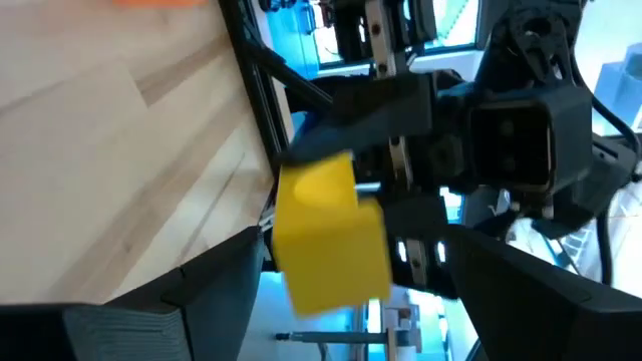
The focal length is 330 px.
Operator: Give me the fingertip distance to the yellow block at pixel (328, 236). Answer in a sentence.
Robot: Right now, the yellow block at pixel (328, 236) is 2.7 cm from the gripper tips.
